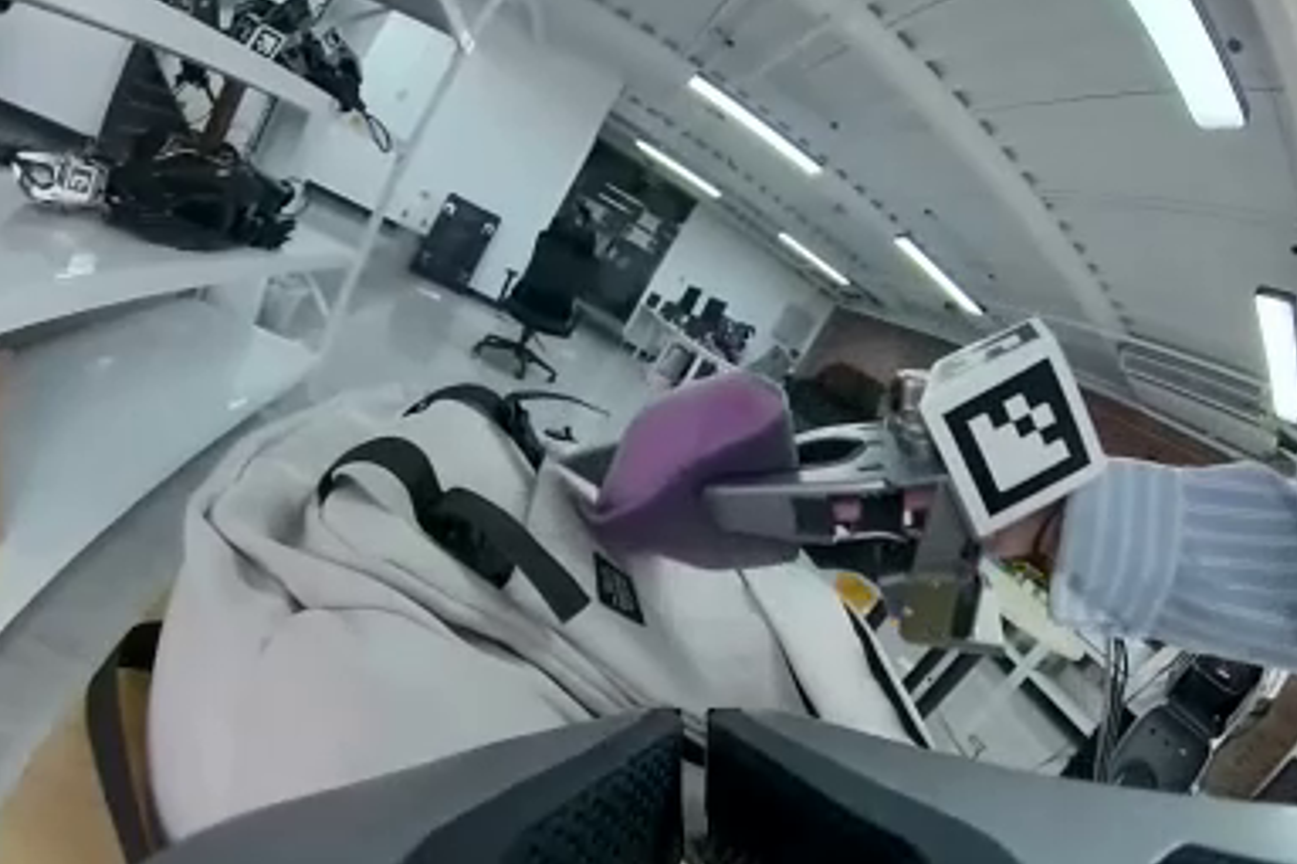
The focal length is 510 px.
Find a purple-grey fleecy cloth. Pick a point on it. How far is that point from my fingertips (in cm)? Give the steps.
Where the fingertips would meet: at (717, 699), depth: about 11.0 cm
Purple-grey fleecy cloth: at (716, 432), depth: about 27.1 cm
Ahead = object depth - fingertip depth = 27.1 - 11.0 = 16.1 cm
Right of the fingertips: about 1.0 cm
Down from the fingertips: about -7.0 cm
Distance = sqrt(ahead^2 + right^2 + down^2) = sqrt(16.1^2 + 1.0^2 + (-7.0)^2) = 17.6 cm
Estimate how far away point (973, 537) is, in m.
0.21
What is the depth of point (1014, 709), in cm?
293.7
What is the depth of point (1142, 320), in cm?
306.2
